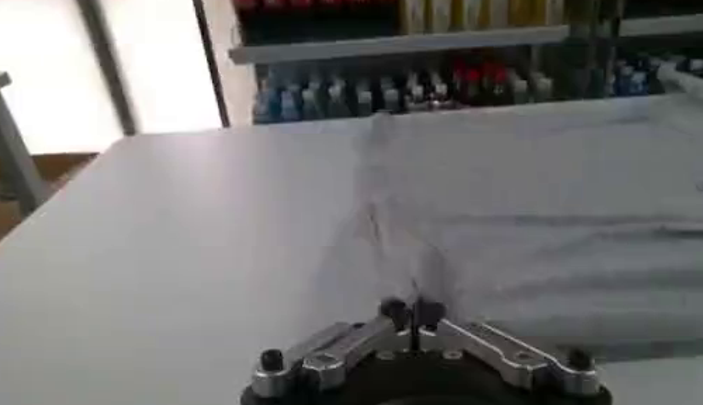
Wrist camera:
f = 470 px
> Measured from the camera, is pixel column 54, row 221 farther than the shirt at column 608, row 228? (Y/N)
Y
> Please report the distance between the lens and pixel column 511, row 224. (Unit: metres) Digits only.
0.307
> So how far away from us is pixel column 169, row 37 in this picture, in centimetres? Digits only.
183.6
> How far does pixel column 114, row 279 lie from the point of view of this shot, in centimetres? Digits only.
31.4
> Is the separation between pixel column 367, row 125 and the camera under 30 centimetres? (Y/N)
N
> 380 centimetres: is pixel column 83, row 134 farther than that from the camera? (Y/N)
N
